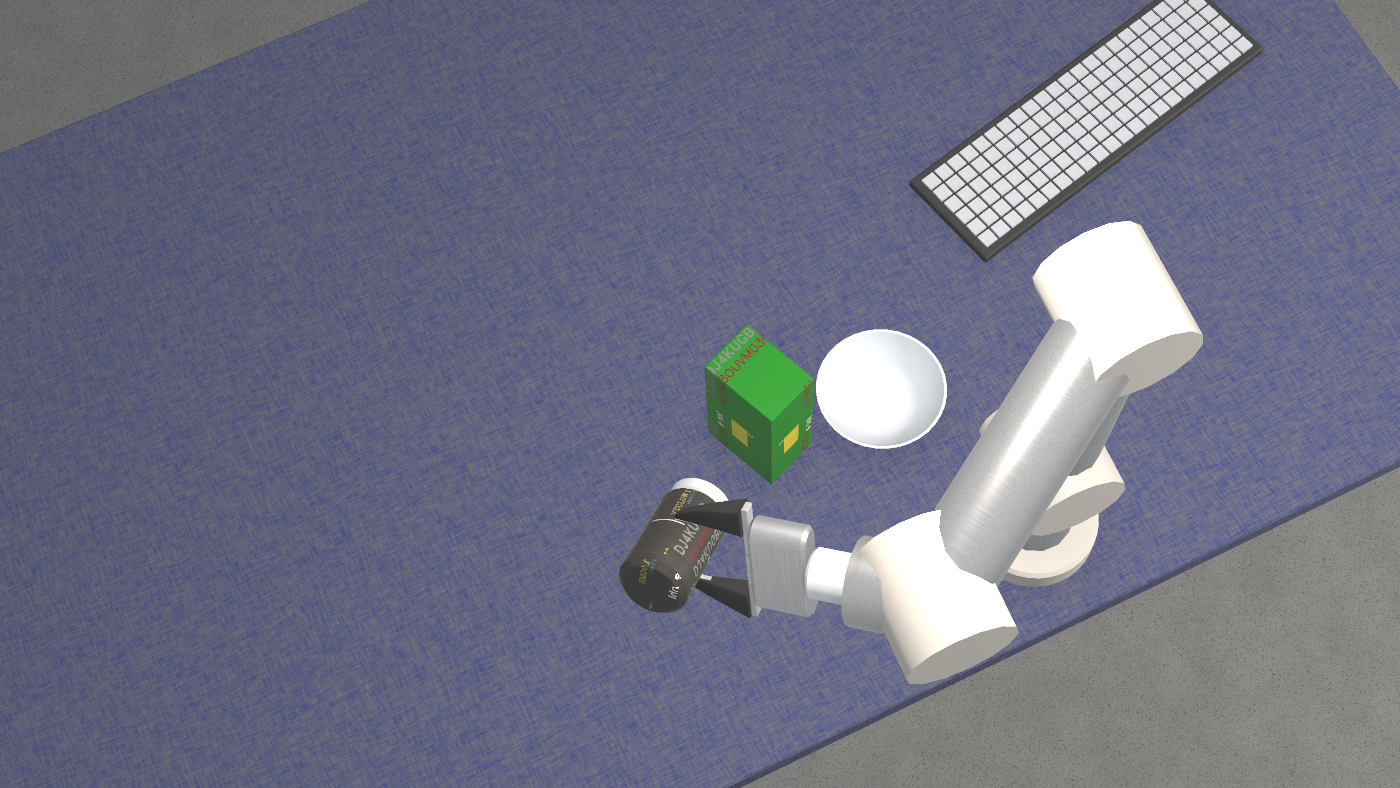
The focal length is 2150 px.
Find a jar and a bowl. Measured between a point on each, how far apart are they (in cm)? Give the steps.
Jar: pixel (671, 550), depth ~ 186.7 cm
Bowl: pixel (881, 389), depth ~ 236.0 cm
Difference in the image plane ~ 26.4 cm
Depth difference = 236.0 - 186.7 = 49.3 cm
Distance = sqrt(difference in the image plane**2 + depth difference**2) = sqrt(26.4**2 + 49.3**2) = 55.9 cm
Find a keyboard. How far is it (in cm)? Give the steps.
Pixel: (1083, 121)
Edges: (1054, 74), (1119, 160)
Size in pixels = sqrt((1119 - 1054)**2 + (160 - 74)**2) = 108 px
Physical size ~ 13.1 cm
Depth = focal length * physical size / size in pixels = 2150 * 13.1 / 108 = 260.8 cm
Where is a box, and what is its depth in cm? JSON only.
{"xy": [759, 403], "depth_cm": 217.4}
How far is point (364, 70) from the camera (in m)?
2.552
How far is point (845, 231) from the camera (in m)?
2.446
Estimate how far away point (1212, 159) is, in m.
2.470
